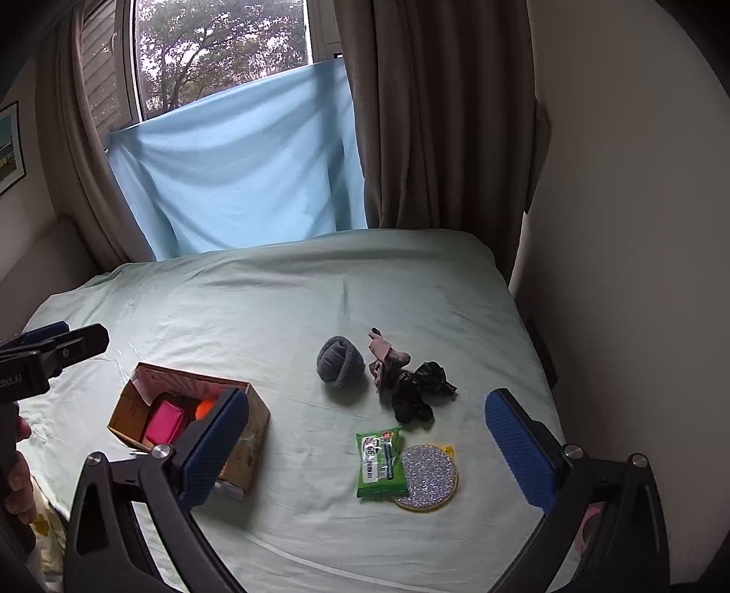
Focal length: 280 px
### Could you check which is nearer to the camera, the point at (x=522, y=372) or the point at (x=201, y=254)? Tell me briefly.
The nearer one is the point at (x=522, y=372).

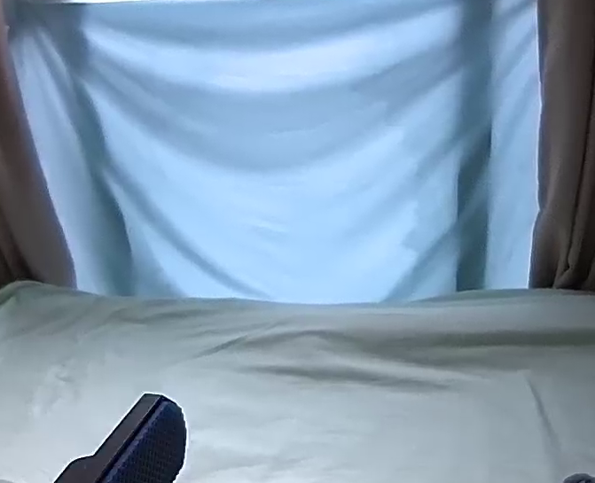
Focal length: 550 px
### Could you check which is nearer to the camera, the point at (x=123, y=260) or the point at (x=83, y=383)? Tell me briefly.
The nearer one is the point at (x=83, y=383).

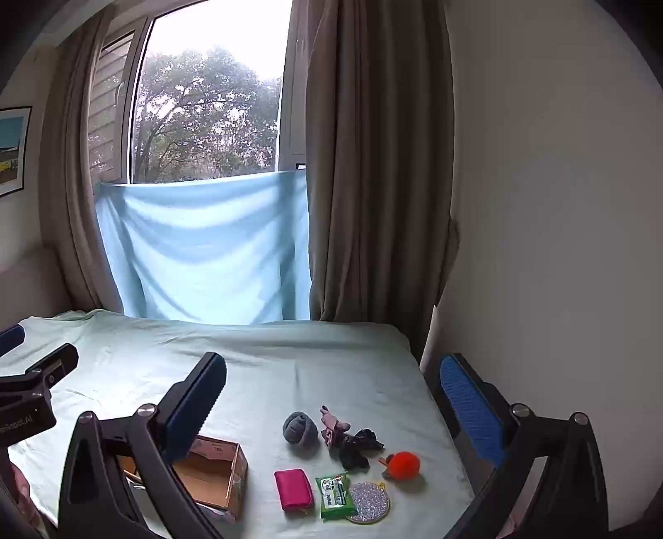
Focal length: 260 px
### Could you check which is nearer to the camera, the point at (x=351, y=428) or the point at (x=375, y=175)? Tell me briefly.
The nearer one is the point at (x=351, y=428).

